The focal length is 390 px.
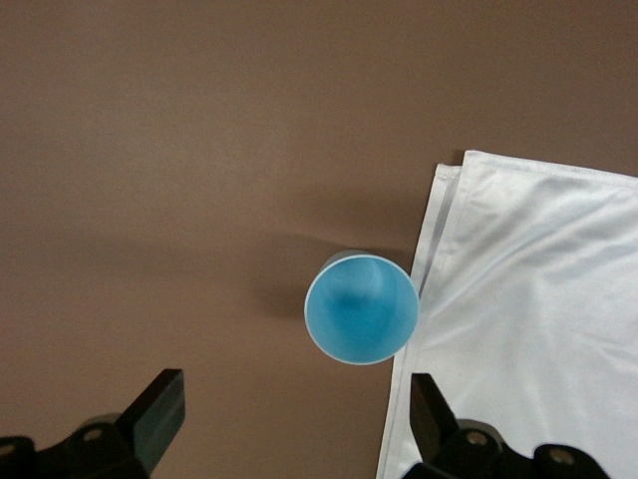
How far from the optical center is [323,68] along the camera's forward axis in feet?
1.025

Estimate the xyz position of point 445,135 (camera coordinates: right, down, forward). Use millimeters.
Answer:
(102, -90, 321)

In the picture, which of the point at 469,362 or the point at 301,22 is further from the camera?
the point at 469,362

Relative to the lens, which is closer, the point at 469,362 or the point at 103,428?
the point at 103,428

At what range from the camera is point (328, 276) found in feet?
1.108

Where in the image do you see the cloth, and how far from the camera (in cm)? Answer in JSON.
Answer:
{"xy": [528, 319], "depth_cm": 34.4}

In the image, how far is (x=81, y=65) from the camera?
0.310 meters

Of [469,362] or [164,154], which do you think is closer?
[164,154]

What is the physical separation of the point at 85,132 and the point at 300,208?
18.9 centimetres

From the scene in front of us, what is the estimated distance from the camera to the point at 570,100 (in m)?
0.317

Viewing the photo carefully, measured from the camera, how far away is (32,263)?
33.3 cm

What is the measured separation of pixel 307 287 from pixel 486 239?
0.526ft

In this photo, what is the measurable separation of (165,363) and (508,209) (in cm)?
33.1

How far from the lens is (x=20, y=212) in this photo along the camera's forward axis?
326 mm

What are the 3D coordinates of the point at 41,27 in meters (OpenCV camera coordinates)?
(-0.223, -0.172, 0.305)

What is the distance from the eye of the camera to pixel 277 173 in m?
0.325

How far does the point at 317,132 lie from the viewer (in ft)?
1.049

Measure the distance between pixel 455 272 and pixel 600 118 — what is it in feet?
0.576
